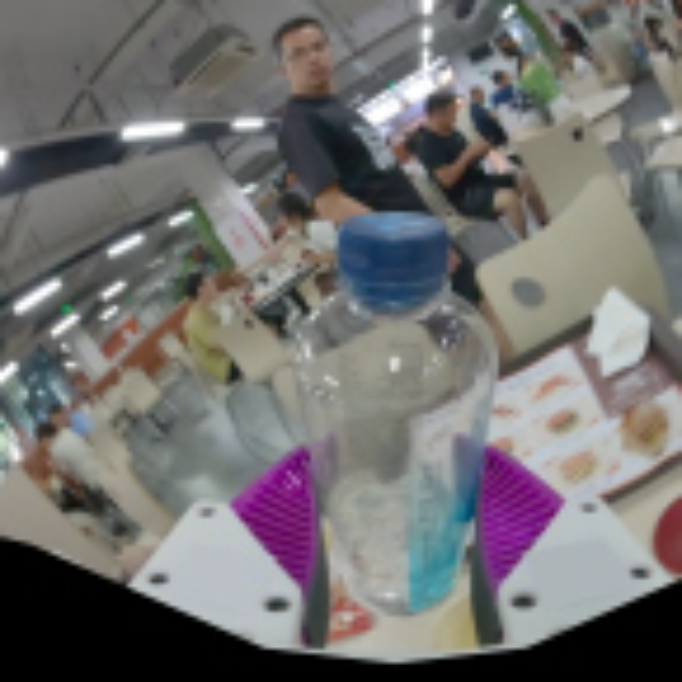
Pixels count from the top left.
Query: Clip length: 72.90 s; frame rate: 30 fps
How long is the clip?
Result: 72.90 s
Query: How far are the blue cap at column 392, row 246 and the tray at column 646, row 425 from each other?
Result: About 0.408 meters
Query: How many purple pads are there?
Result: Two
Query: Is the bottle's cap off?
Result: No, the cap is on the bottle.
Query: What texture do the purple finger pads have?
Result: Ridged
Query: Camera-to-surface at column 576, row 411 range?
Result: About 0.420 meters
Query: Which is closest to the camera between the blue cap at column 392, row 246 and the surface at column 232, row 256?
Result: The blue cap at column 392, row 246
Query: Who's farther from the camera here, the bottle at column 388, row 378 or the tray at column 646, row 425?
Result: The tray
